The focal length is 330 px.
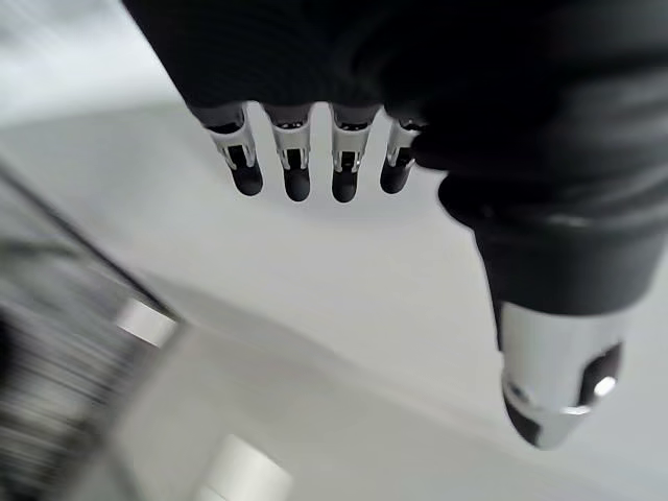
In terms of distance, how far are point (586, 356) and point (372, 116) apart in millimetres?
118

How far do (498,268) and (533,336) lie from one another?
0.69 inches

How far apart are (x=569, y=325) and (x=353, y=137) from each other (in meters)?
0.124

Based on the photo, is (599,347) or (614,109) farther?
(599,347)

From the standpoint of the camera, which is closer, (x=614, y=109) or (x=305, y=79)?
(x=614, y=109)

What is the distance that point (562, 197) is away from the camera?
51 mm

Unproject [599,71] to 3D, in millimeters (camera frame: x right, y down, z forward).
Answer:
(32, -24, 40)

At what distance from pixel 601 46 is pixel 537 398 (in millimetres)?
73

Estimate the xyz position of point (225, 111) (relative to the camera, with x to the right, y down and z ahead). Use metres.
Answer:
(-0.040, -0.055, 0.115)

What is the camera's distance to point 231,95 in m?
0.074

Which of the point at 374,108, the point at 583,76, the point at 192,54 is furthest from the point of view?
the point at 374,108

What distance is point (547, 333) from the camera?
0.067 meters

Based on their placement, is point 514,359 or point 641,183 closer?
point 641,183

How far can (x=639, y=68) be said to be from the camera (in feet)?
0.129

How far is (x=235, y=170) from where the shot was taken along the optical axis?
0.553 ft

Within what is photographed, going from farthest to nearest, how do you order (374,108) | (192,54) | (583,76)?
(374,108) > (192,54) > (583,76)

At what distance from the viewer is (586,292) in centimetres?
5.9

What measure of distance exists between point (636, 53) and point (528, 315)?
1.78 inches

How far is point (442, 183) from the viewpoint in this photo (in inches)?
2.62

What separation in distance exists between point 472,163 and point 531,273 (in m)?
0.023

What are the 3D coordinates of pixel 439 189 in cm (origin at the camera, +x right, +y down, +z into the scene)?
(2.0, -1.6, 6.7)

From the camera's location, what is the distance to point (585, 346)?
6.7 centimetres

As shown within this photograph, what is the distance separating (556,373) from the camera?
73 mm
